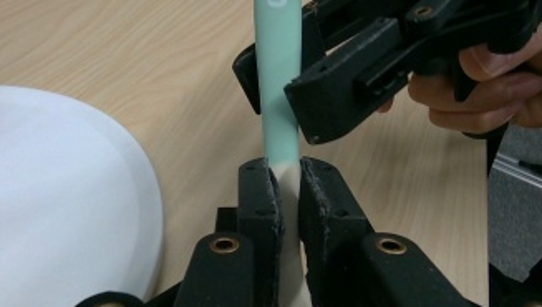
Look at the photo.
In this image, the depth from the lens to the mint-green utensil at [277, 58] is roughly 11 cm.
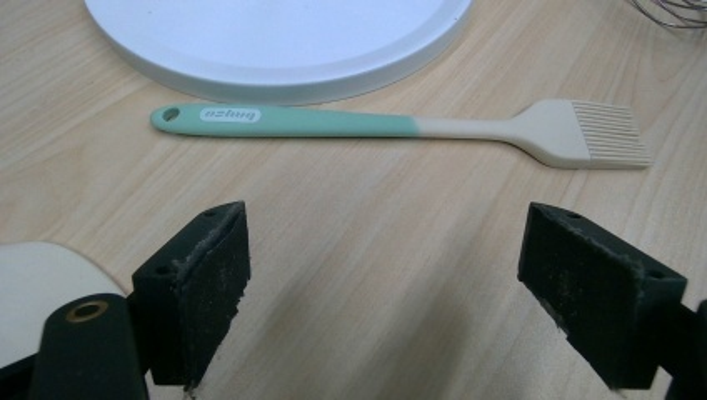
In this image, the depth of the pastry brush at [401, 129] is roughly 15 cm.
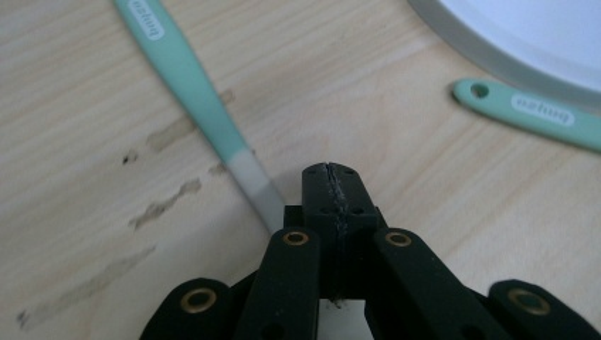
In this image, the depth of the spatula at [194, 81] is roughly 13 cm.
